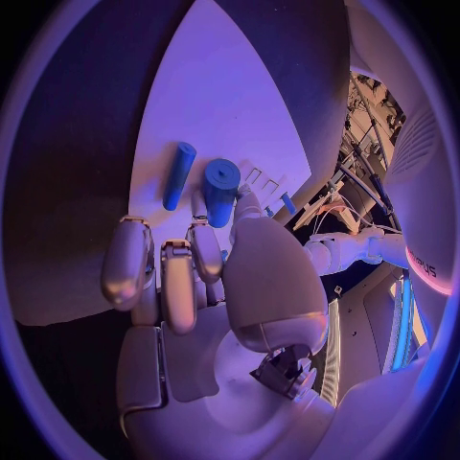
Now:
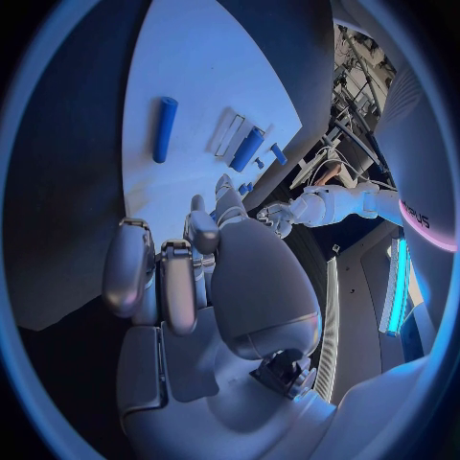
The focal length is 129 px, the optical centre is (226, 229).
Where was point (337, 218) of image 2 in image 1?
[343, 265]
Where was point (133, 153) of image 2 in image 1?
[142, 197]
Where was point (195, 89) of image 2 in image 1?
[215, 138]
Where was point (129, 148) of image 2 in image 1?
[139, 190]
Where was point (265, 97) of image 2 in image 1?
[282, 149]
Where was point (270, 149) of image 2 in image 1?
[280, 198]
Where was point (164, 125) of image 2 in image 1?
[179, 175]
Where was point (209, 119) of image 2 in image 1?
hidden
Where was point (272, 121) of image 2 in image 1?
[285, 172]
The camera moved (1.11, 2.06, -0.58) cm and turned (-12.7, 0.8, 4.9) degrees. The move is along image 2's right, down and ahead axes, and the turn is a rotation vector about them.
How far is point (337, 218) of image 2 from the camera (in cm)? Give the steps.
In image 1: (343, 265)
Lens distortion: too large to triangulate
Depth by eye ≈ 34.3 cm
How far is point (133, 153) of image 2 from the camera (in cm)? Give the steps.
In image 1: (142, 197)
Lens distortion: too large to triangulate
Depth by eye ≈ 9.6 cm
